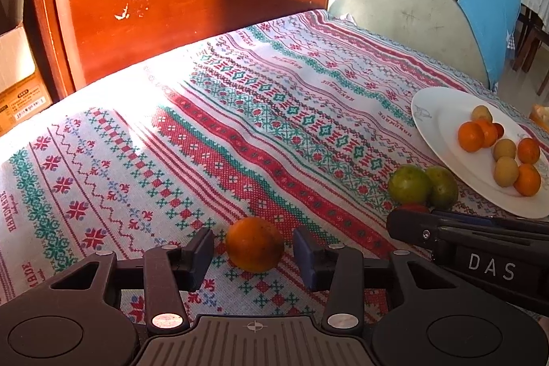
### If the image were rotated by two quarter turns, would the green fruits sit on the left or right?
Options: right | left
left

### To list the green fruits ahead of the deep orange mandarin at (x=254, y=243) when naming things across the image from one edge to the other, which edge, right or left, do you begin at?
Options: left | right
right

